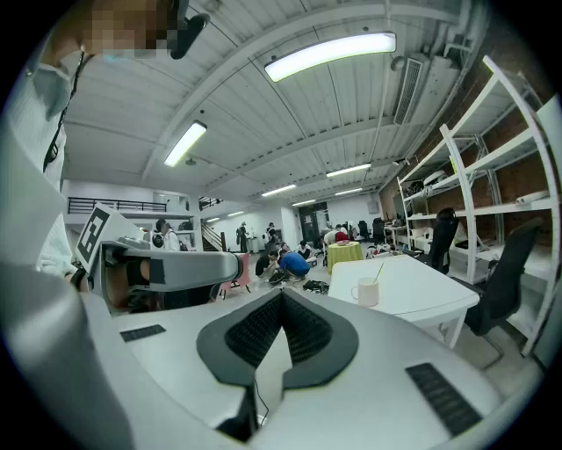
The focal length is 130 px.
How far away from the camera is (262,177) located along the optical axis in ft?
13.946

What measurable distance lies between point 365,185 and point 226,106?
564.6cm

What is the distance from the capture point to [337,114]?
1834 mm

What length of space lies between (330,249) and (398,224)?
3.317m

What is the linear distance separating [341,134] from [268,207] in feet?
11.789

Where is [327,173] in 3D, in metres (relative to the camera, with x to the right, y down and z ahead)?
(1.296, -1.455, 3.569)

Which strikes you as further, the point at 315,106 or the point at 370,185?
the point at 370,185

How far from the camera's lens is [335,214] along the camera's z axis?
5760 mm

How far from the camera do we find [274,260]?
10.852 feet

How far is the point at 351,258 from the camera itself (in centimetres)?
219.6

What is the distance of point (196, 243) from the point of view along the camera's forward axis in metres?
3.528

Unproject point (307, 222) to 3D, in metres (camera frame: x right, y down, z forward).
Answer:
(1.149, -0.057, 5.840)

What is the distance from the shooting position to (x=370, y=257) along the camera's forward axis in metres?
3.003

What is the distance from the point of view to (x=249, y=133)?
7.033 ft

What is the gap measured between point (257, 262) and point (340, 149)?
141.73 inches

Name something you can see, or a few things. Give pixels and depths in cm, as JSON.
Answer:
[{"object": "yellow-green table", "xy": [344, 252], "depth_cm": 224.4}, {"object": "cup", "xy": [366, 291], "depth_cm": 44.4}]

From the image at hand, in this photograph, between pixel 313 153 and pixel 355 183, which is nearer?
pixel 313 153

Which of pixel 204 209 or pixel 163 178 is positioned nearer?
pixel 163 178
